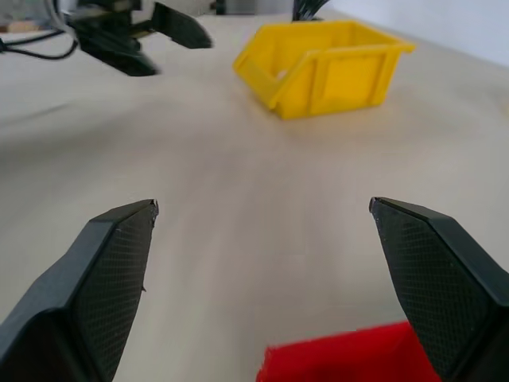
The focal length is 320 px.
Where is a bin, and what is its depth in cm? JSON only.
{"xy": [325, 64], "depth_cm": 32.9}
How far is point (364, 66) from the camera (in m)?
0.353
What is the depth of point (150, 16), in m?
0.318
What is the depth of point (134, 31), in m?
0.309
